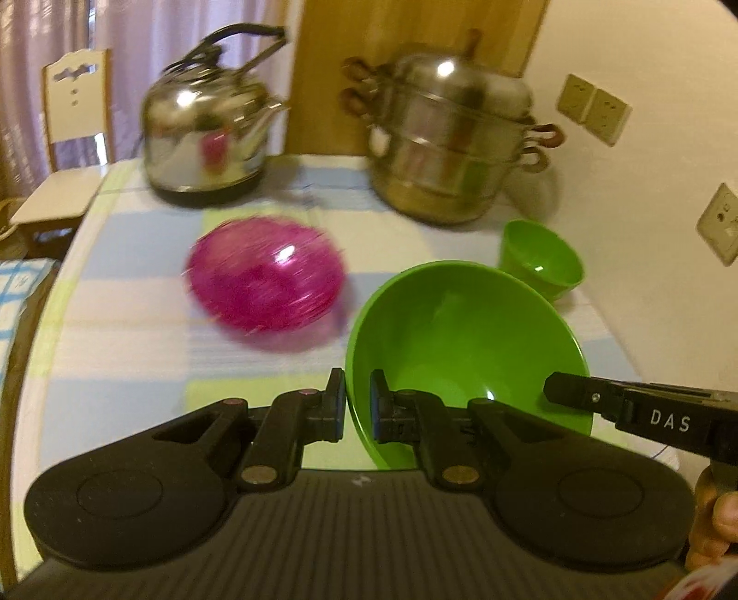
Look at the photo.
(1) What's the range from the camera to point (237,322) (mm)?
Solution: It's about 318 millimeters away.
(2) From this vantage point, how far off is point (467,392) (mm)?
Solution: It's 217 millimeters away.
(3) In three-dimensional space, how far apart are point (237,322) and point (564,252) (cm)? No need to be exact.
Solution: Around 49 centimeters, point to point.
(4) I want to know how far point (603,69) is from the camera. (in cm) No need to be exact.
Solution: Maybe 41 centimeters.
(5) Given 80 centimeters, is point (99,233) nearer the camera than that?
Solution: Yep
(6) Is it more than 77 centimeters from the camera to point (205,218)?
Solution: Nope
